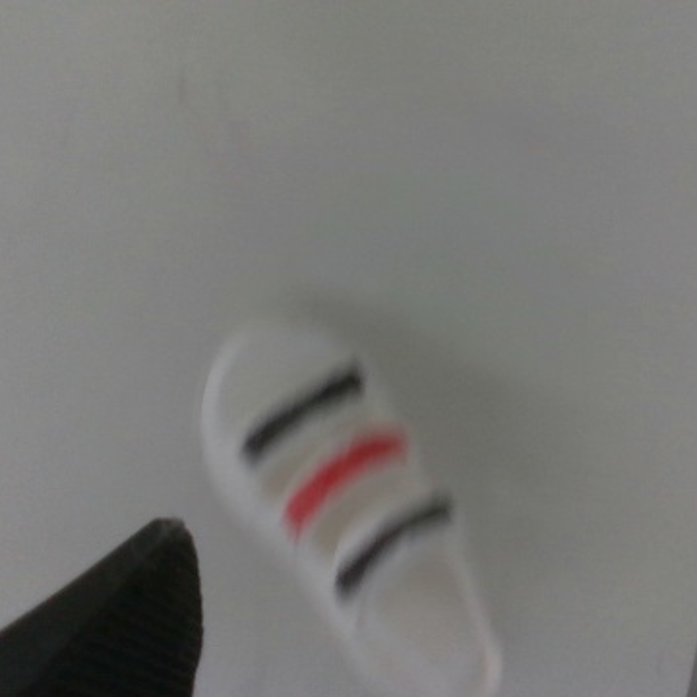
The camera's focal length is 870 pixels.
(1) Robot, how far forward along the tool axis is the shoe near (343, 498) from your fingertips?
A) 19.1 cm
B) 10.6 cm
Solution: B
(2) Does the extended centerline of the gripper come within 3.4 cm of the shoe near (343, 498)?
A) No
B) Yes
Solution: A
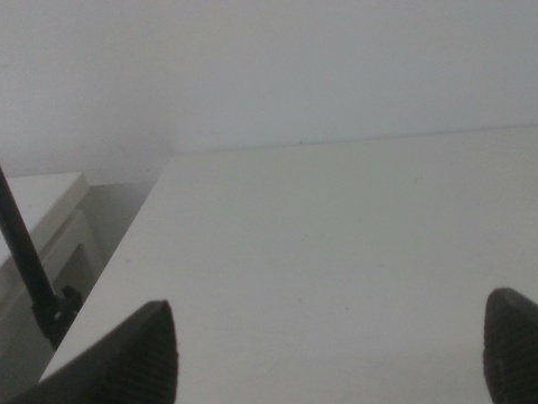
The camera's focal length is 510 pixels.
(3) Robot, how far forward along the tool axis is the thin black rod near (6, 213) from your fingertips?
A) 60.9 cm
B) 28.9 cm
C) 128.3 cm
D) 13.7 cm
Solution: B
